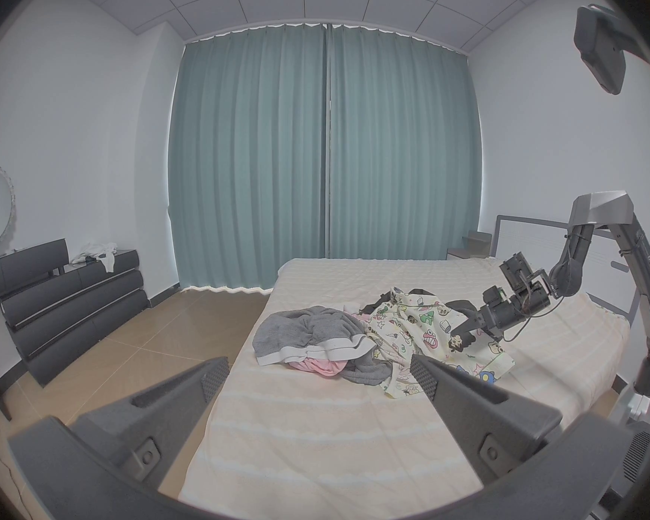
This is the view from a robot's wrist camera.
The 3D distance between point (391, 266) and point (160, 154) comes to 2.3 m.
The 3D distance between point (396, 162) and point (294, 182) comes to 1.0 m.
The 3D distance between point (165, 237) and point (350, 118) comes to 2.1 m.
